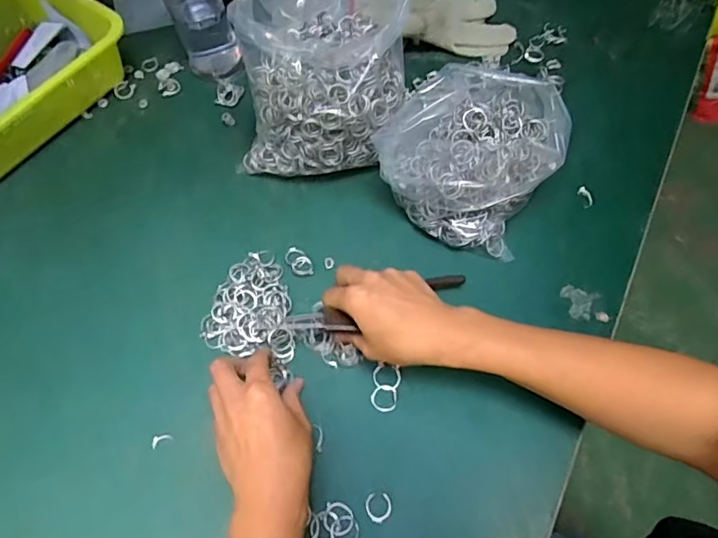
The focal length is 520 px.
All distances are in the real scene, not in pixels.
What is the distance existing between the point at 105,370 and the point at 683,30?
2.441 ft

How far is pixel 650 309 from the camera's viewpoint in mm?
1329

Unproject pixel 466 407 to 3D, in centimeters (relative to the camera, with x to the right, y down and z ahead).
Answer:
(8.8, 11.3, 42.0)

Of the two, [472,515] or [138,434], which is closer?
[472,515]

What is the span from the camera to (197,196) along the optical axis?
548mm

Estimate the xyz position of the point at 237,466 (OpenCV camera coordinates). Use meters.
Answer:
(-0.083, 0.136, 0.365)

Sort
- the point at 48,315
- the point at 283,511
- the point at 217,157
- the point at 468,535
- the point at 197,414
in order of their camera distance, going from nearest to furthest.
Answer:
the point at 283,511
the point at 468,535
the point at 197,414
the point at 48,315
the point at 217,157

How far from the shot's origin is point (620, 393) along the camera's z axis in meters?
0.33

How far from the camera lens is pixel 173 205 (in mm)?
547

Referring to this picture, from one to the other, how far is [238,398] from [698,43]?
2.090 feet

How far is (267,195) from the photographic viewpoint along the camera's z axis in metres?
0.55

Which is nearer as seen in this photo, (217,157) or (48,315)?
(48,315)

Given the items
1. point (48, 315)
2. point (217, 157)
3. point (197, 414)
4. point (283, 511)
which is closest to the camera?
point (283, 511)

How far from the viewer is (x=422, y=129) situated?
1.563ft

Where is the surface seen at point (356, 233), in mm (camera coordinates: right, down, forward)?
(-2, -35, 510)

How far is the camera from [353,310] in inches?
15.55

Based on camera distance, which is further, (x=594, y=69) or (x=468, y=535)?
(x=594, y=69)

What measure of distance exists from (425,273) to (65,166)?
0.41 metres

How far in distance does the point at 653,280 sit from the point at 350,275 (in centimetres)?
118.9

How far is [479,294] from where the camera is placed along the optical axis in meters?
0.48

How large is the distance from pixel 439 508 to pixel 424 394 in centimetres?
8.7

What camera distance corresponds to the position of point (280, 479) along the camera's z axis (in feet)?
1.15

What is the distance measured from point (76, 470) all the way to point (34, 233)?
0.796 feet
